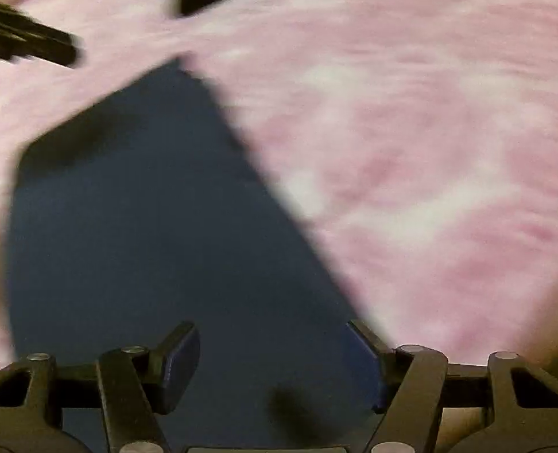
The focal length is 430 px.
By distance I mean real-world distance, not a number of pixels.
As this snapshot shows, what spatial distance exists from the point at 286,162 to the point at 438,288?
14.3 cm

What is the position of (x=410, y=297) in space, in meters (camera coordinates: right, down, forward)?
(0.077, 0.041, 0.238)

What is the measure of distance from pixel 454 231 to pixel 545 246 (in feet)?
0.199

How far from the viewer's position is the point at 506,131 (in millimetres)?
274

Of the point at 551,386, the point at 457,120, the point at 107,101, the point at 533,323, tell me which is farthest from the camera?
the point at 107,101

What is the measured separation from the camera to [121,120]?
381 mm

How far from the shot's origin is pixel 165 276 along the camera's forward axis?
0.286 meters

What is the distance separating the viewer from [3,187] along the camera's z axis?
1.281ft

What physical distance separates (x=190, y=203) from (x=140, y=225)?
43 mm

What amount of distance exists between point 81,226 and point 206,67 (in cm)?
19.4

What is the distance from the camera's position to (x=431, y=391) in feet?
0.250

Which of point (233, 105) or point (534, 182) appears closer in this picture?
point (534, 182)

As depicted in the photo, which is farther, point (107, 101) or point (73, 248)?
point (107, 101)

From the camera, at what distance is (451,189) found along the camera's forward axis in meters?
0.265

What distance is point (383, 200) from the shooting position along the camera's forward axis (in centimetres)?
27.6

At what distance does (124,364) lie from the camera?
0.087 metres

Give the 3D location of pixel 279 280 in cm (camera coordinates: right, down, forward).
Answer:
(0.1, 3.4, 26.6)

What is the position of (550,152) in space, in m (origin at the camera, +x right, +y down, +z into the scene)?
(0.193, -0.052, 0.256)

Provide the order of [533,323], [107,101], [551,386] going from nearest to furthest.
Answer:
[551,386], [533,323], [107,101]

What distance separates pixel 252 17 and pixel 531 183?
326mm

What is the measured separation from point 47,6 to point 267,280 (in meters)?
0.666

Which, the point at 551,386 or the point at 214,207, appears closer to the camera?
the point at 551,386

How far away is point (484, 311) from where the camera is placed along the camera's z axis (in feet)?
0.727
